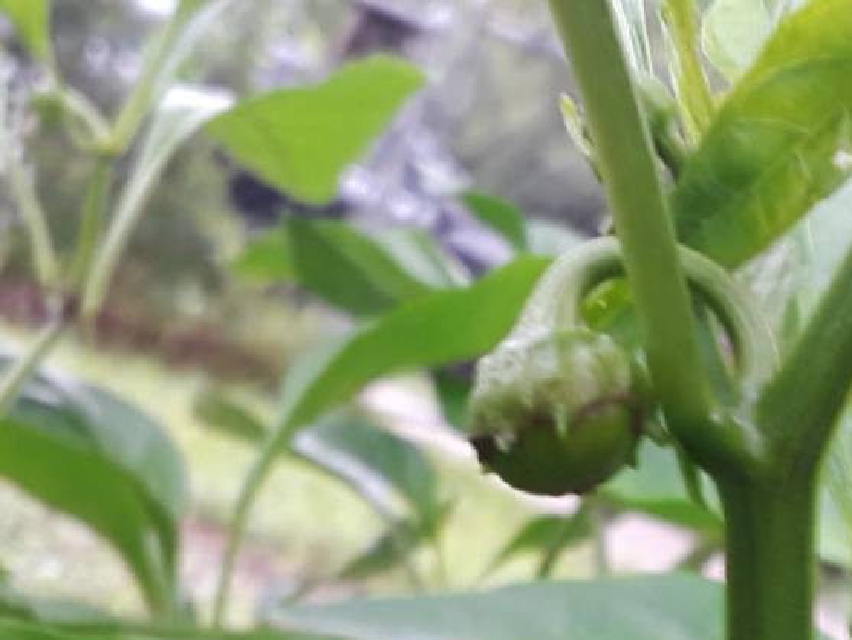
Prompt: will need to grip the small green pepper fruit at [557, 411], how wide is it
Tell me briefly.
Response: Looks like 1.5 centimetres.

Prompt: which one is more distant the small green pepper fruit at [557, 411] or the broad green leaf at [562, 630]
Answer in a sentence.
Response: The farther one is the broad green leaf.

